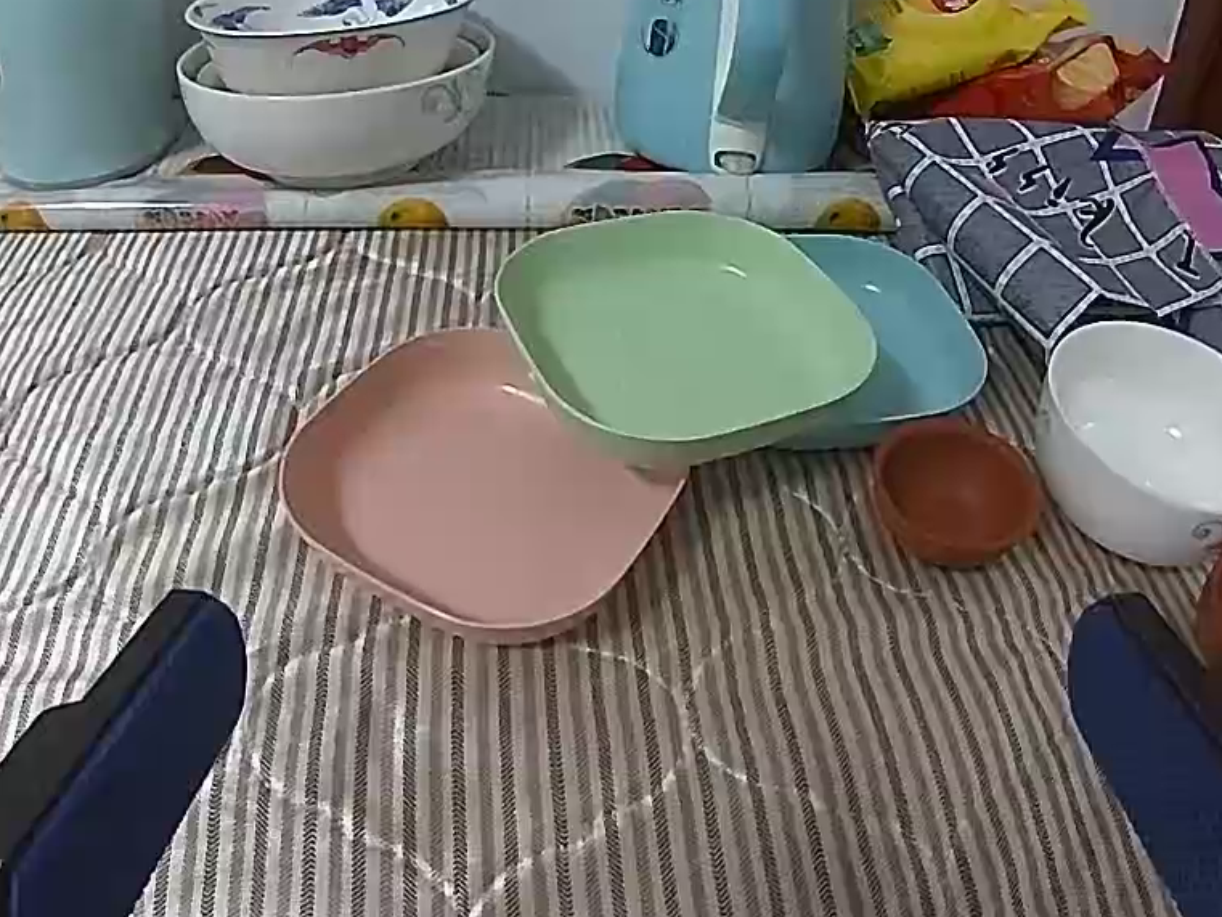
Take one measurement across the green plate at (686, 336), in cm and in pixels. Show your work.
True size ≈ 13.7 cm
Edge pixels: (533, 370), (846, 292)
Size in pixels = √((846 − 533)² + (370 − 292)²) = 323 px
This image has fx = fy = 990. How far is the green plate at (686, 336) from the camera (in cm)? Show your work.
Depth = focal length × true size / size in pixels = 990 × 13.7 / 323 = 42.0 cm
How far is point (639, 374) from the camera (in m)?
0.408
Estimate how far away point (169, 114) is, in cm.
58.4
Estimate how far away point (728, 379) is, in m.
0.406
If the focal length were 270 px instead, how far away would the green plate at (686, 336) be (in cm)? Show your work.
Depth = focal length × true size / size in pixels = 270 × 13.7 / 323 = 11.5 cm
